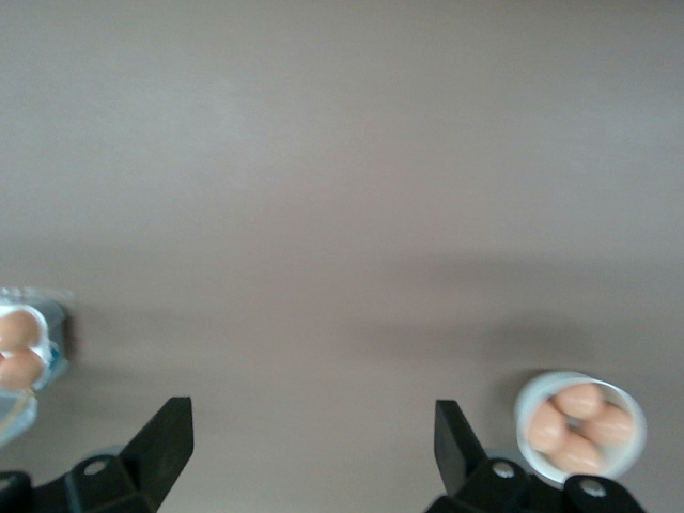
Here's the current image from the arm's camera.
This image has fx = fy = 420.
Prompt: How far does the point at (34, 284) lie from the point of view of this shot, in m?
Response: Roughly 0.471 m.

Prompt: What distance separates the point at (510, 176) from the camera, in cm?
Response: Roughly 42.2 cm from the viewpoint.

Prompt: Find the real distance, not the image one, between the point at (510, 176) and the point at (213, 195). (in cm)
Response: I'd say 31.1 cm.

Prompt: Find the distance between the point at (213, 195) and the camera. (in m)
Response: I'd say 0.441 m.

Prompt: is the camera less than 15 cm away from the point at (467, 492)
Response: yes

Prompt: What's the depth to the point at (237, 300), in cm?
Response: 46.0 cm, roughly.

